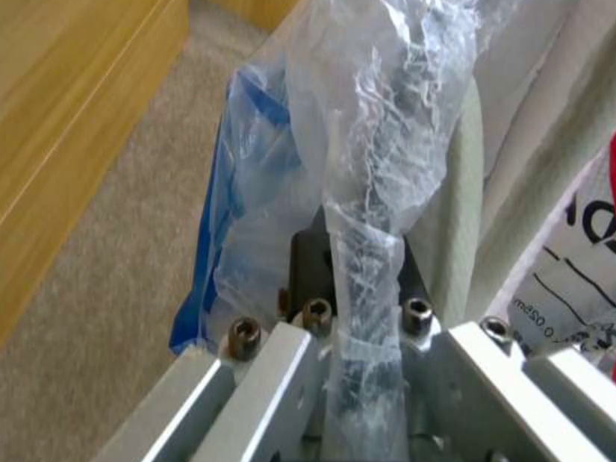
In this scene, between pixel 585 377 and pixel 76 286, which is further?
pixel 76 286

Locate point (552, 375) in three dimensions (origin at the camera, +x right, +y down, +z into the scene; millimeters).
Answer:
(53, 24, 78)

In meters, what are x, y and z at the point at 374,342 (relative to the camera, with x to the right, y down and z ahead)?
(0.018, 0.023, 0.100)

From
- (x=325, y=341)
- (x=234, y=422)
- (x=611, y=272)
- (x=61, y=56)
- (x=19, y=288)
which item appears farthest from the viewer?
(x=61, y=56)

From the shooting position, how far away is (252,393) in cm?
7.7

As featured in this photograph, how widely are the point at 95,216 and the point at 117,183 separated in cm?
4.3

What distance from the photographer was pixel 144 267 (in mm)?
414

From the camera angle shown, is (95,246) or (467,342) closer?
(467,342)

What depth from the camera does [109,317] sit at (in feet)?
1.244

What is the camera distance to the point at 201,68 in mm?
575

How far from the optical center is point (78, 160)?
1.281ft

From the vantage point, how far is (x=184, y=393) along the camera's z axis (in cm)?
7.8

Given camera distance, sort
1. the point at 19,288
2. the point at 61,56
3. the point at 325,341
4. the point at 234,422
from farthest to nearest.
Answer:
the point at 61,56 > the point at 19,288 > the point at 325,341 > the point at 234,422

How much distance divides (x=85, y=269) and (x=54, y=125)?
0.122 m

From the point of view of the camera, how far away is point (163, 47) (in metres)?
0.520

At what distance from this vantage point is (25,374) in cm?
33.7

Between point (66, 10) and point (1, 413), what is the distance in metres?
0.372

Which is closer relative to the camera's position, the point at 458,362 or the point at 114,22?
the point at 458,362

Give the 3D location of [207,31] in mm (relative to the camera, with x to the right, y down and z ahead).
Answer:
(-168, -249, 602)

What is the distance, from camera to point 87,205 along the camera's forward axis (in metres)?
0.424

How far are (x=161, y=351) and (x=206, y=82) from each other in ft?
1.077

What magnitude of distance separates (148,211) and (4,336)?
0.167 meters

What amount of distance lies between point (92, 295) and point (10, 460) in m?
0.124
